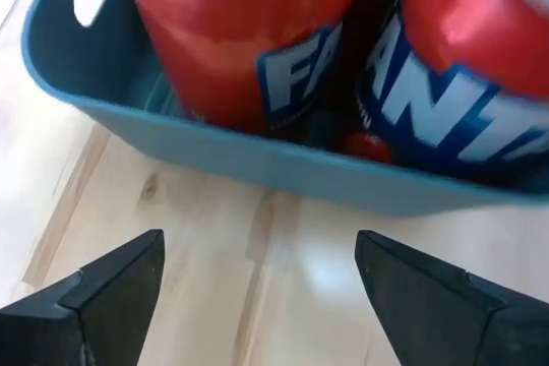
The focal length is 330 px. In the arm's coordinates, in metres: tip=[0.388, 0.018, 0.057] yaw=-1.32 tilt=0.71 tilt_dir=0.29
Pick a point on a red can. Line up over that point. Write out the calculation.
Red can: at (247, 50)
Going straight down, the gripper lands at: (256, 266)
Error right in the image: about -0.004 m
Error up in the image: about 0.045 m
Image right, in the arm's axes = (cos(yaw), sin(yaw)) = (cos(-1.32), sin(-1.32)) = (0.248, -0.969)
Image up, in the arm's axes = (-sin(yaw), cos(yaw)) = (0.969, 0.248)
Move = error right * image right + error up * image up = -0.004 * (0.248, -0.969) + 0.045 * (0.969, 0.248) = (0.043, 0.015) m
Target = tip + move = (0.388, 0.018) + (0.043, 0.015) = (0.431, 0.033) m
Length of the move = sqrt(0.043^2 + 0.015^2) = 0.046 m
Lined up before moving (within 0.02 m)? 0.046 >= 0.02, so no
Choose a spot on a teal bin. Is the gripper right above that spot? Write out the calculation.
Teal bin: at (92, 64)
Going straight down, the gripper lands at: (256, 266)
Error right in the image: about -0.074 m
Error up in the image: about 0.085 m
Image right, in the arm's axes = (cos(yaw), sin(yaw)) = (cos(-1.32), sin(-1.32)) = (0.248, -0.969)
Image up, in the arm's axes = (-sin(yaw), cos(yaw)) = (0.969, 0.248)
Move = error right * image right + error up * image up = -0.074 * (0.248, -0.969) + 0.085 * (0.969, 0.248) = (0.064, 0.093) m
Target = tip + move = (0.388, 0.018) + (0.064, 0.093) = (0.452, 0.111) m
Length of the move = sqrt(0.064^2 + 0.093^2) = 0.113 m
Lined up (within 0.02 m)? 0.113 >= 0.02, so no
